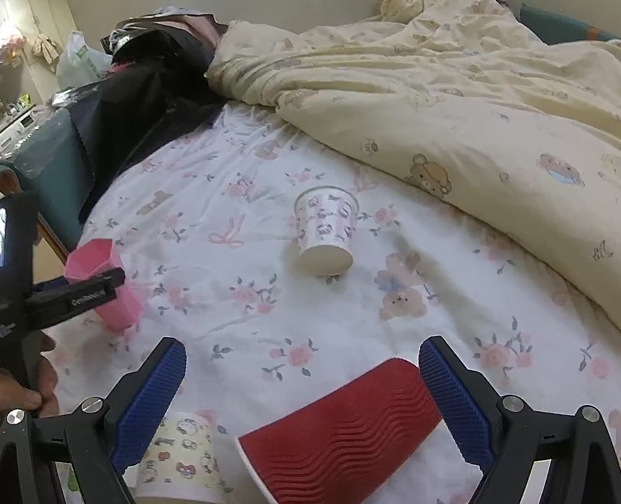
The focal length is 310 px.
Operator: How much farther away does the white patterned cup seen at [326, 228] sit than the red ribbed cup seen at [340, 439]? Roughly is fine. Reply in plain English.
Robot: About 14 centimeters.
Operator: quick check: the cream duvet seen at [517, 121] or the spot at [523, 39] closer to cam? Reply in plain English.
Robot: Should be the cream duvet seen at [517, 121].
Operator: I need to know which of the spot at [148, 94] and the spot at [179, 309] is farther from the camera. Reply in plain English.
Robot: The spot at [148, 94], by depth.
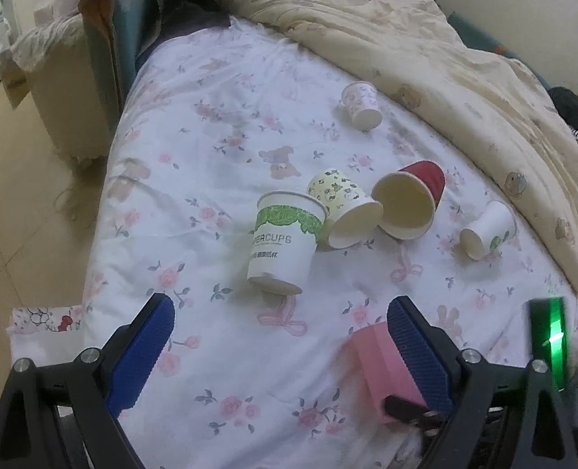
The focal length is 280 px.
Operator: How much farther away does the beige quilt seen at [436, 63] sit than the small white cup seen at [488, 229]? Roughly is fine. Reply in plain English.
Robot: About 30 centimeters.
Operator: quick check: the pink cup seen at [377, 355] or the red cup seen at [411, 202] closer to cam? Reply in plain English.
Robot: Should be the pink cup.
Operator: I need to know which of the spot at [314, 421] and the yellow patterned cup seen at [343, 207] is farther from the camera. Reply in plain English.
Robot: The yellow patterned cup seen at [343, 207], by depth.
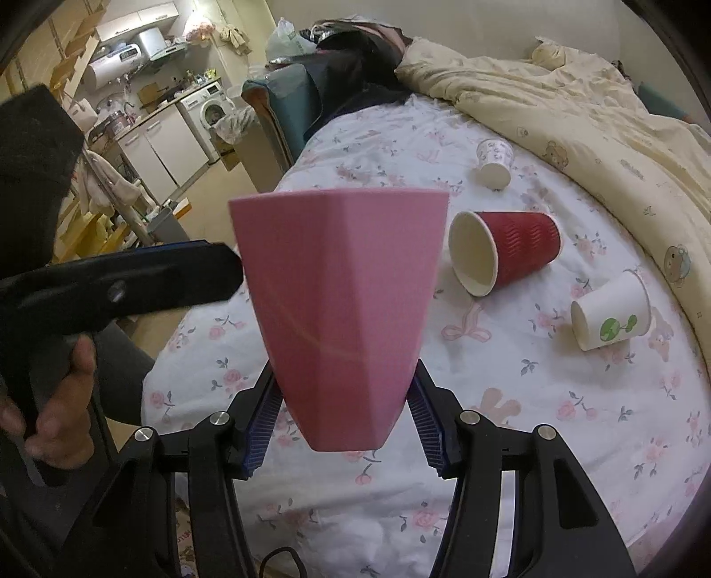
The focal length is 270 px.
Operator: quick check: the red cup seen at [511, 250] or the spot at [262, 492] closer to cam? Reply in plain English.
Robot: Should be the spot at [262, 492].
Operator: I need to know which of the small patterned cup seen at [496, 163] and the spot at [362, 111] is farther from the camera. Reply in plain English.
Robot: The spot at [362, 111], by depth.
